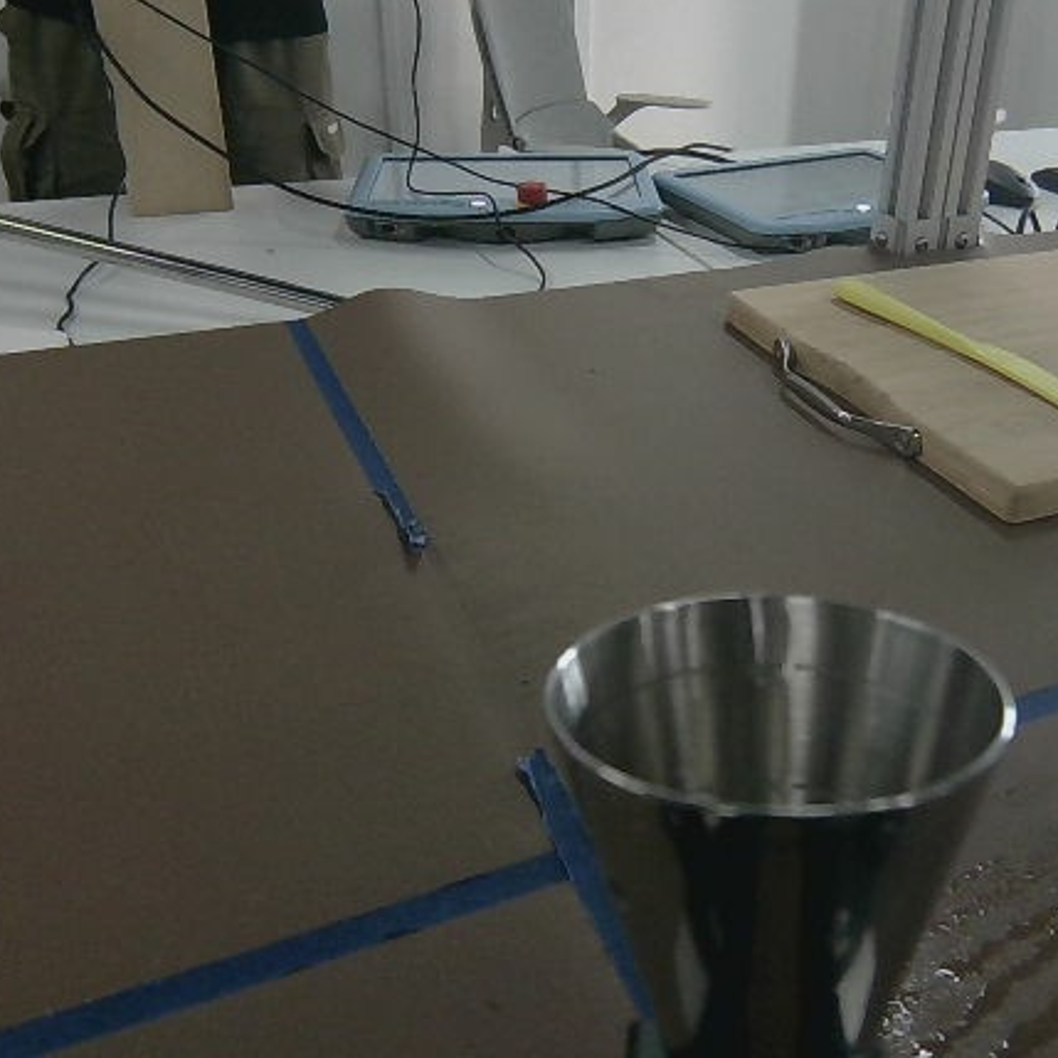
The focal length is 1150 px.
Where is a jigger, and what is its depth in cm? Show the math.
Pixel: (753, 874)
Edge pixels: (588, 826), (965, 826)
Span in the image = 965 − 588 = 377 px
True span ≈ 5.6 cm
Depth = focal length × true span ÷ span in the image = 1150 × 5.6 ÷ 377 = 17.1 cm
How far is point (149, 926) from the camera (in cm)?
26.6
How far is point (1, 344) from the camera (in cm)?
80.7
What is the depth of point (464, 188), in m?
1.117
